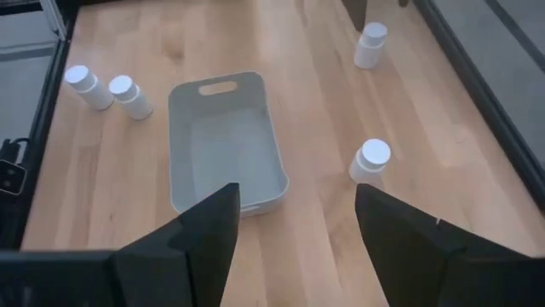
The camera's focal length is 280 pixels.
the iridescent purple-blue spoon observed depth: not visible
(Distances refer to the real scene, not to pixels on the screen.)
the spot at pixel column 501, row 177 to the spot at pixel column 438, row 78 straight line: 0.19 m
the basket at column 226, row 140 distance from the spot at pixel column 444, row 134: 0.34 m
